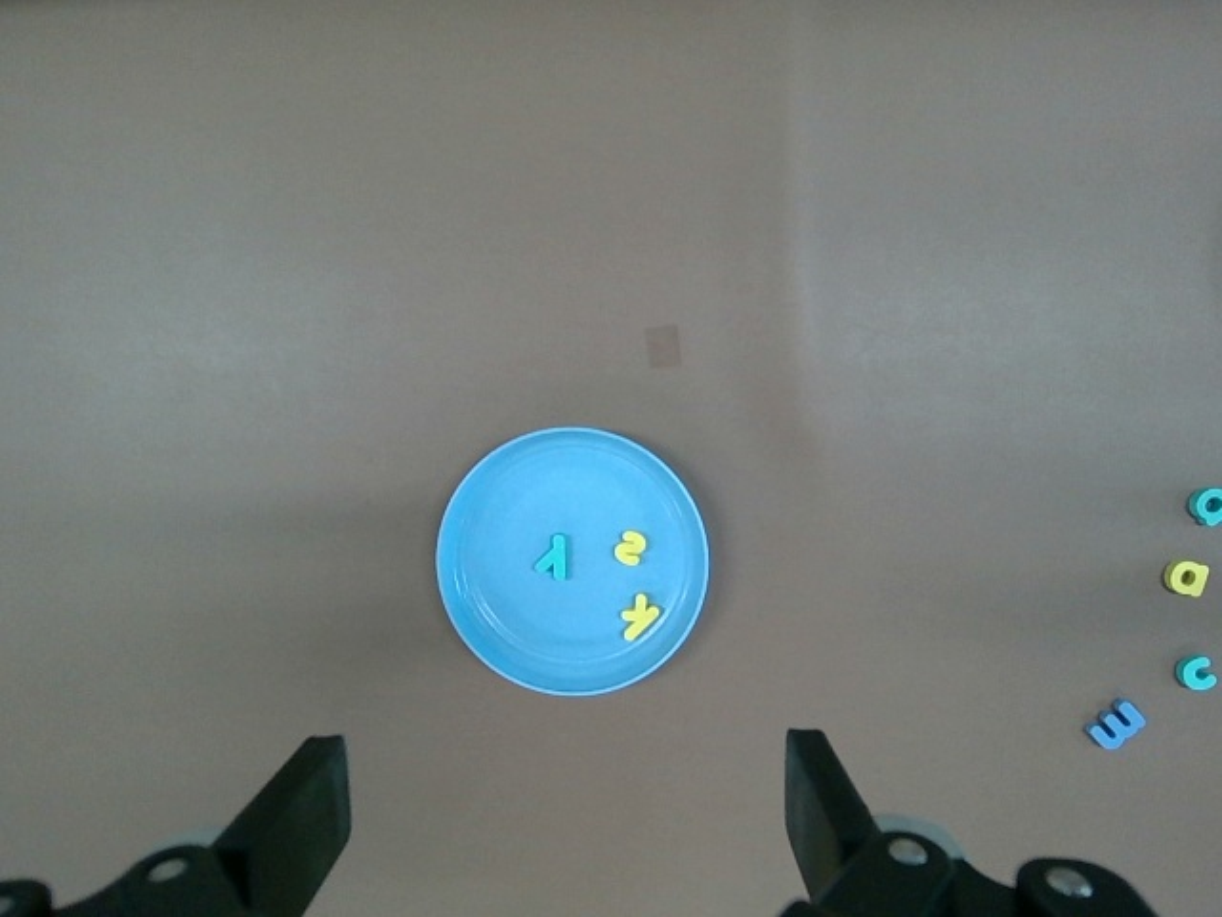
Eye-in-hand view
The blue plate less wide than 300 mm? (Y/N) -> Y
